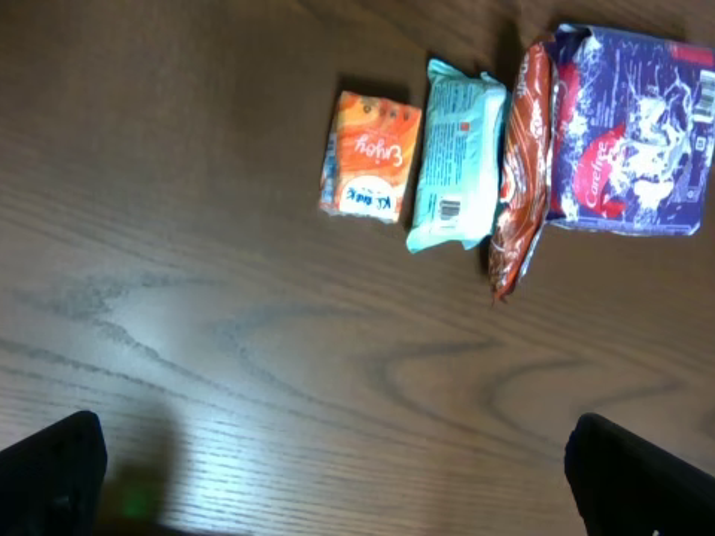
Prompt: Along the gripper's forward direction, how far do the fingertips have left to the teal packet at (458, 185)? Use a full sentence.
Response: The remaining forward travel before the fingers are even with the teal packet at (458, 185) is 232 mm.

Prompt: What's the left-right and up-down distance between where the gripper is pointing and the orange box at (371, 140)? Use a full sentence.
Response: Before approaching the orange box at (371, 140), the arm must first move 23 mm to the right and 12 mm up.

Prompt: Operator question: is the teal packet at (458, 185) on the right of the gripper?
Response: yep

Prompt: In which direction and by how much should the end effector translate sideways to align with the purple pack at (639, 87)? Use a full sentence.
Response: I need to move sideways to line up with the purple pack at (639, 87), and the move is 195 mm to the right.

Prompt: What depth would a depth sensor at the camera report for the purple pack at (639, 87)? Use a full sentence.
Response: The distance between the lens and the purple pack at (639, 87) is 306 mm.

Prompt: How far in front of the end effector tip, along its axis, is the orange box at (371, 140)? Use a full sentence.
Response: The approach-axis offset between the TCP and the orange box at (371, 140) is 232 mm.

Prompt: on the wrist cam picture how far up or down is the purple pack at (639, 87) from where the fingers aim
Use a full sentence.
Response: In the gripper's frame, the purple pack at (639, 87)'s up/down displacement from the approach line is 42 mm up.

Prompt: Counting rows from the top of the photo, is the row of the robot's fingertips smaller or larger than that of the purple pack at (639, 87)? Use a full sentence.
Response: The row number is larger for the robot's fingertips.

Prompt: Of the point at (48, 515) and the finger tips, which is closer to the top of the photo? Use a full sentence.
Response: The finger tips are closer to the top edge than the point at (48, 515).

